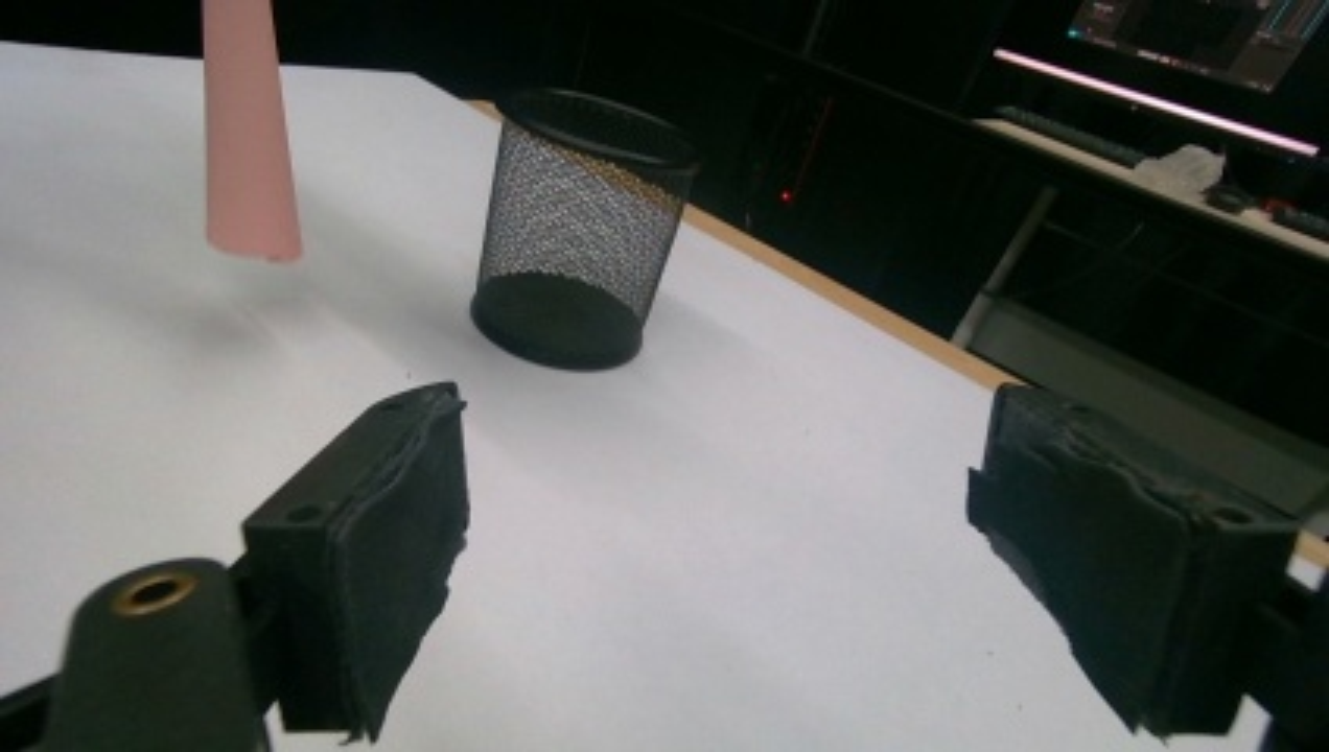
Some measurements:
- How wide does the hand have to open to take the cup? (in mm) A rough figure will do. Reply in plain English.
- Probably around 76 mm.
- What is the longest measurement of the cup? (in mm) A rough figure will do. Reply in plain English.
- Probably 126 mm.
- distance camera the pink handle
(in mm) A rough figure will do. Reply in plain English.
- Close to 230 mm.
